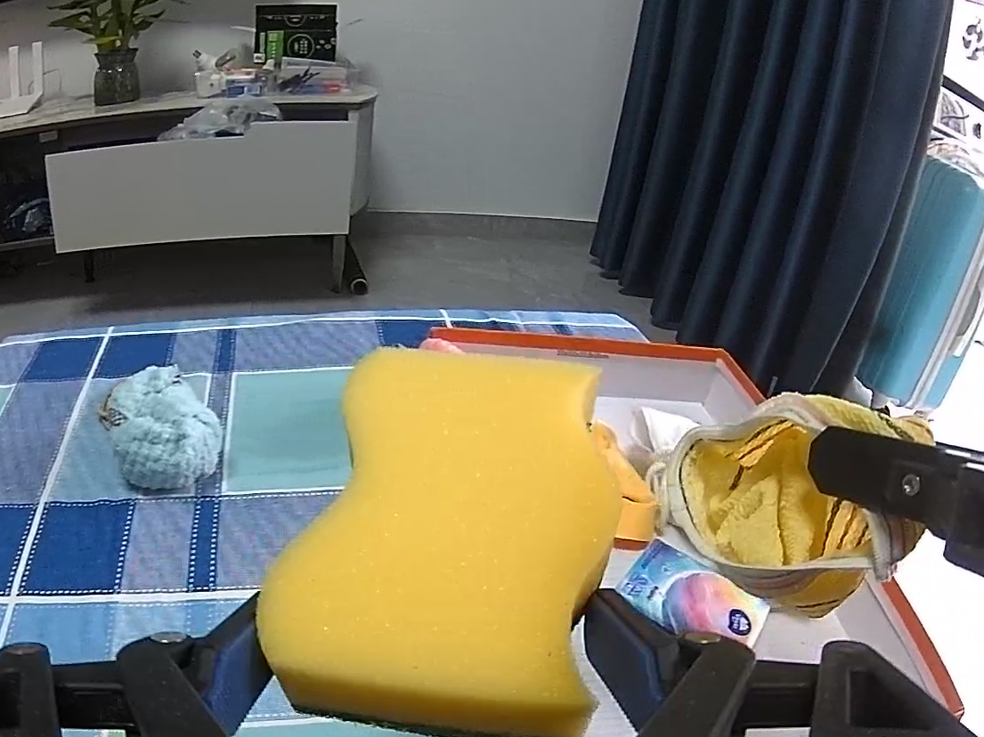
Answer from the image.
direction to move the big yellow sponge to reach the box at 707,367, left or right: right
the on-screen vertical direction for getting the box at 707,367 to the big yellow sponge is down
Along the camera's depth axis, the box at 707,367 relative to the big yellow sponge is farther.
